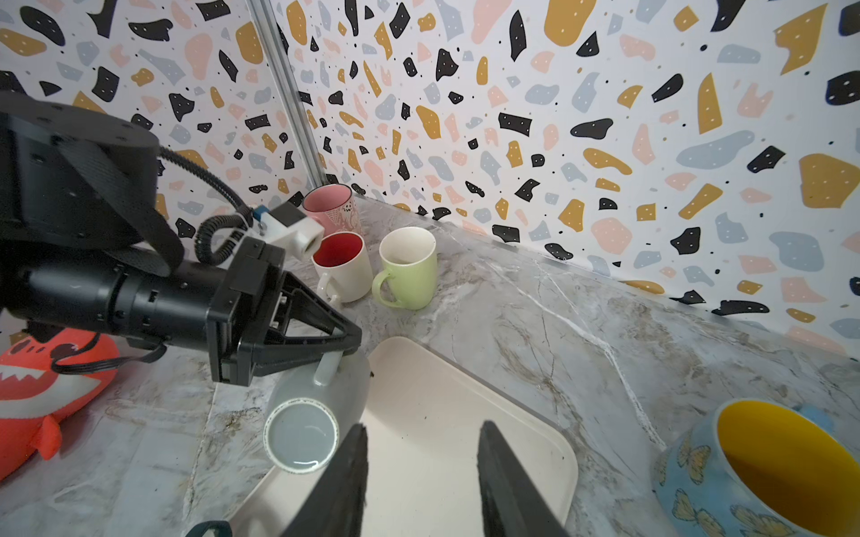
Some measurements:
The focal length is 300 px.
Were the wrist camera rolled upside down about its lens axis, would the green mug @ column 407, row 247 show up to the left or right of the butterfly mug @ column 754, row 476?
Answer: Right.
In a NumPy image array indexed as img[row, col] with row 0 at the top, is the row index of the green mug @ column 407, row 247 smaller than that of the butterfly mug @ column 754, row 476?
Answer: Yes.
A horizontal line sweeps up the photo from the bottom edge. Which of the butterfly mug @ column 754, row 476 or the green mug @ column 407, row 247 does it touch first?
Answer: The butterfly mug.
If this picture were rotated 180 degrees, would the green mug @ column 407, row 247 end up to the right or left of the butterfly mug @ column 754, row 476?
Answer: Right.
